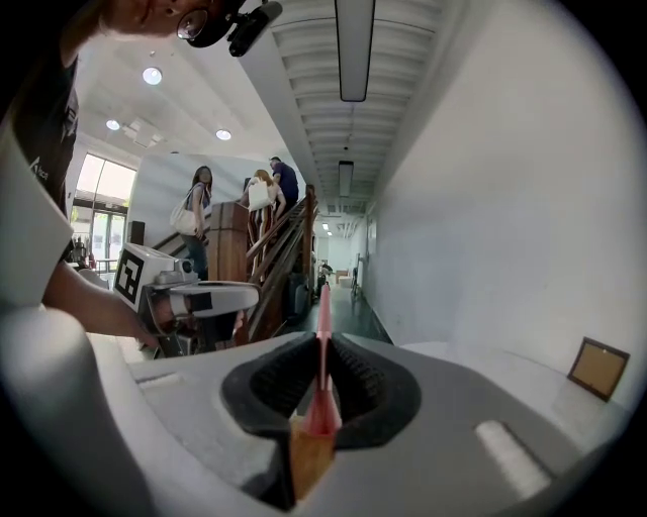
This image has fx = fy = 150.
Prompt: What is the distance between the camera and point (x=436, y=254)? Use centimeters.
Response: ~95.9 cm.

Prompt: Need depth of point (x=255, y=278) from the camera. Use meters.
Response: ~1.134 m.

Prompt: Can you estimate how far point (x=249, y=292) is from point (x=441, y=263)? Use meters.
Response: ~1.143 m.

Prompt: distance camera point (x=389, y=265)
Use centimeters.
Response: ~207.4 cm.

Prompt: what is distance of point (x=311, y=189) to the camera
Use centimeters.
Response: ~312.1 cm.

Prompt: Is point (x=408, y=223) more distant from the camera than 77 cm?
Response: Yes.

